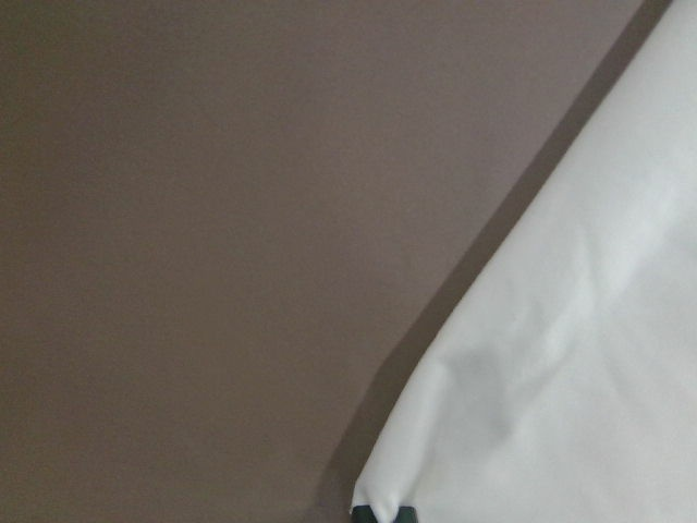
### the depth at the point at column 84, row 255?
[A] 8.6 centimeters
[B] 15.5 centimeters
B

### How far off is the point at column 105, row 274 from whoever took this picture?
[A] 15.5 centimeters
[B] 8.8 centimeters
A

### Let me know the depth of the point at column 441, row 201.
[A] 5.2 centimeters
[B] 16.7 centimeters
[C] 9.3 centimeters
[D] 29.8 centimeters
B

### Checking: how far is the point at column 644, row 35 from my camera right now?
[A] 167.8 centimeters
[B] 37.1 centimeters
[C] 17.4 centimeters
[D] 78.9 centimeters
C

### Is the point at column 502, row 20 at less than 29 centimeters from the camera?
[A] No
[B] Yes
B

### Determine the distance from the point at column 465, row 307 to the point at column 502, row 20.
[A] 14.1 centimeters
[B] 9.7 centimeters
B

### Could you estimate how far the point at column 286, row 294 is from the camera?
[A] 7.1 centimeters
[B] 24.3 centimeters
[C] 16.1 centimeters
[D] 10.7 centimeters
C

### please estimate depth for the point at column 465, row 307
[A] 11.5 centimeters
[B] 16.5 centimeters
B

